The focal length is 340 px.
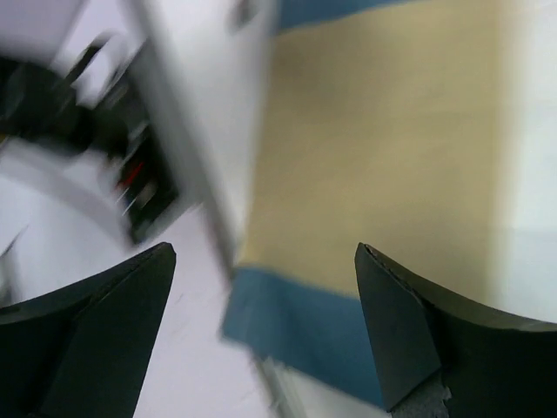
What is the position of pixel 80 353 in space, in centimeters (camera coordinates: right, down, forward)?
(-4.7, 3.3, 7.9)

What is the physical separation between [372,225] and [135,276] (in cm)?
15.9

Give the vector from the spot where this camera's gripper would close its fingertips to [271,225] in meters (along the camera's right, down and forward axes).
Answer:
(0.000, -0.007, 0.124)

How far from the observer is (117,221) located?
0.40 metres

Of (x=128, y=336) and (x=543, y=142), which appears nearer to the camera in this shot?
(x=128, y=336)

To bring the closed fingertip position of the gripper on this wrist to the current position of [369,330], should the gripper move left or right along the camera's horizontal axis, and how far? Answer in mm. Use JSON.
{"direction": "right", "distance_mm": 41}

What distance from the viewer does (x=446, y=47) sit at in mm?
207

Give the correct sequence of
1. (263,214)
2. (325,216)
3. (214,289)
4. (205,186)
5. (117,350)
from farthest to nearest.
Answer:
(205,186) > (214,289) > (263,214) > (325,216) > (117,350)

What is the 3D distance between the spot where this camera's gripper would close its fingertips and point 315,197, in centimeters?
11.2

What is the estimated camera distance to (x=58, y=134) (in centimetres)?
31.0

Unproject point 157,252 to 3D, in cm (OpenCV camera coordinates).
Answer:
(-4.6, 1.5, 13.0)

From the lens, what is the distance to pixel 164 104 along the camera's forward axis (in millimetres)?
370

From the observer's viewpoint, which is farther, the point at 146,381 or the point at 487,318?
the point at 146,381

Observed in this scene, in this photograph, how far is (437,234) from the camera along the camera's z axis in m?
0.20

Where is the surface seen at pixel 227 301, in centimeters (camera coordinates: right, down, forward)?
(-4.4, 7.5, 29.1)

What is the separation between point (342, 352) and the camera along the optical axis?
0.23 metres

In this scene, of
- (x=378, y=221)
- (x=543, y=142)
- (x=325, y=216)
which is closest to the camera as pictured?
(x=543, y=142)

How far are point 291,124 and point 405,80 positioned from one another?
0.293ft

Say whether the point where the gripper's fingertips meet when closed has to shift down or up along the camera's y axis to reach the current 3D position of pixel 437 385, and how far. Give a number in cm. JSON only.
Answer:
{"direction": "down", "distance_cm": 2.2}

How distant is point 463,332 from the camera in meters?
0.07

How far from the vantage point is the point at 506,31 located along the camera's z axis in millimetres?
189

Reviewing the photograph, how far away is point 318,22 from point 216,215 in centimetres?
18.0

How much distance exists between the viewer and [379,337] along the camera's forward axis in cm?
11.7

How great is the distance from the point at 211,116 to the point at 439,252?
234 millimetres

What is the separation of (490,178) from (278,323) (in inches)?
6.79

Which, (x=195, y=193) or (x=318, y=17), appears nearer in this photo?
(x=318, y=17)

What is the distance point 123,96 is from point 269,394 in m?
0.37
